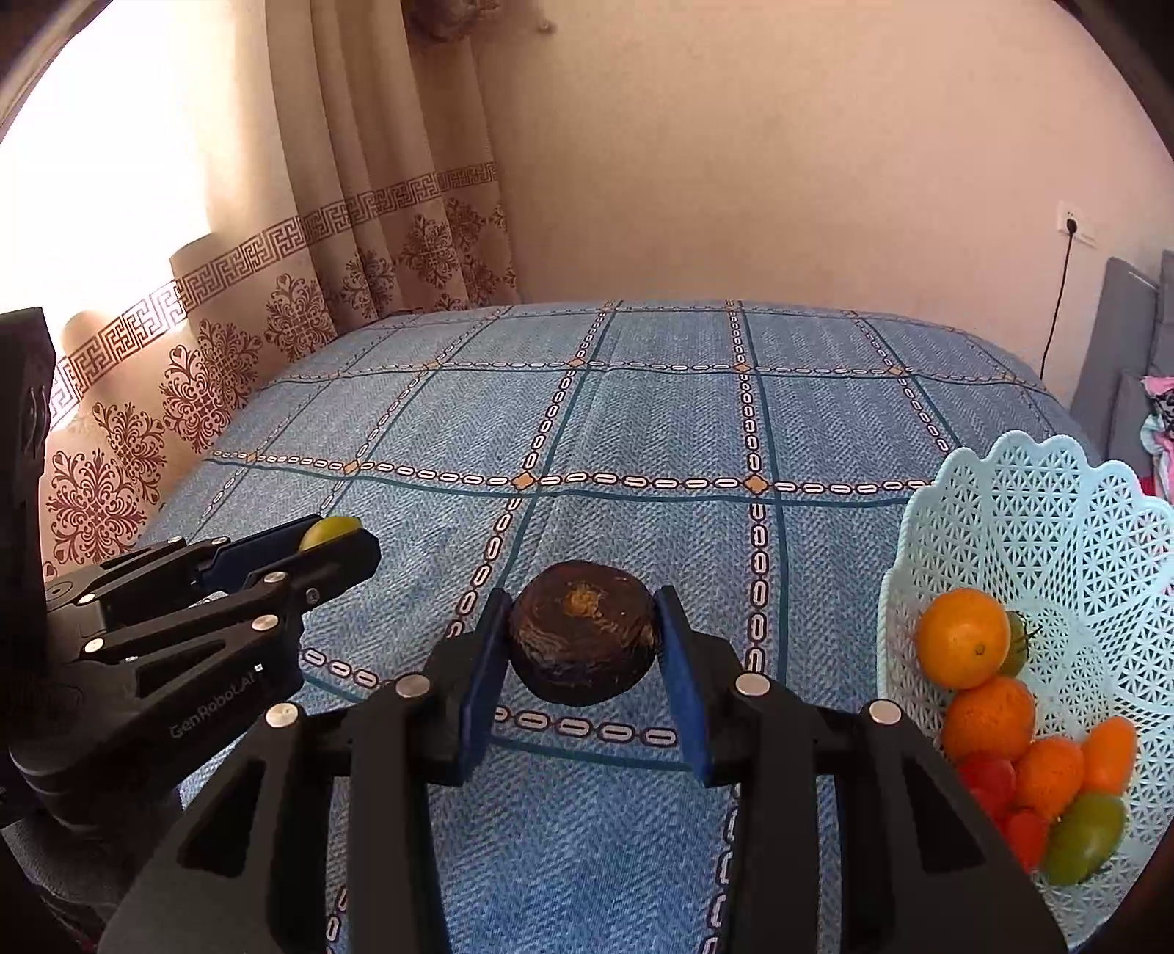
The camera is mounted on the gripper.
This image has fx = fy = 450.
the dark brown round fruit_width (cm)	3.6
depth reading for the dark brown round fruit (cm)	10.7
